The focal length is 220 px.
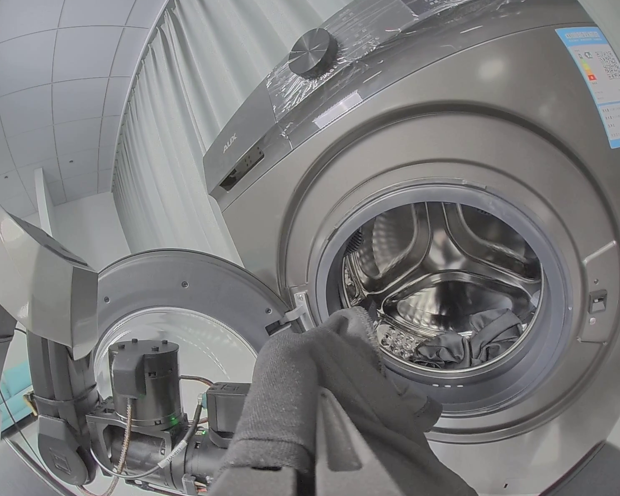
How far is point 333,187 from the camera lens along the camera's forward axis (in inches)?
10.22

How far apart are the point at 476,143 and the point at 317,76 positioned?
0.171 meters

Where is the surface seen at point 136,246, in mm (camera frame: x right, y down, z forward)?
(-2691, -87, 2796)

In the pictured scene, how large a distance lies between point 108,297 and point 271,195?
0.287m

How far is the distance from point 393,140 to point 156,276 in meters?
0.343

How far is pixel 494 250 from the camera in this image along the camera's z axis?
1.259 ft

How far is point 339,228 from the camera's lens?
26.3 centimetres

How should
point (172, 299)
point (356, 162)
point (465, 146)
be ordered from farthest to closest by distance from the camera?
1. point (172, 299)
2. point (356, 162)
3. point (465, 146)

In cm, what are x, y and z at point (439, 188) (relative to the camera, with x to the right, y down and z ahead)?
(12.1, -5.8, 18.5)

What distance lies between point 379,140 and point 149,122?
2.308 meters

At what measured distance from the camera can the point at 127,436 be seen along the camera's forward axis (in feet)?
0.277

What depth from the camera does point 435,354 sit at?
0.370 metres

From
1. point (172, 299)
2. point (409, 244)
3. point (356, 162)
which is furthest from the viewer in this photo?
point (409, 244)

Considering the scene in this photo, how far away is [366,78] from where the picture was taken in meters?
0.183

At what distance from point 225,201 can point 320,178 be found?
201mm

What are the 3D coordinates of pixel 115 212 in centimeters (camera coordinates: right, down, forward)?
(-344.8, -73.8, 304.1)

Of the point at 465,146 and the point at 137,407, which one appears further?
the point at 465,146

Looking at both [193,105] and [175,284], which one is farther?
[193,105]

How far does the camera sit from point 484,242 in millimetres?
391

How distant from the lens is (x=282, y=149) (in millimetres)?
269

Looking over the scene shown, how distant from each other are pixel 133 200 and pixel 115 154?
1056 millimetres

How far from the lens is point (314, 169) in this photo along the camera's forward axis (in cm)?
25.8

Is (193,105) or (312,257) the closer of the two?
(312,257)
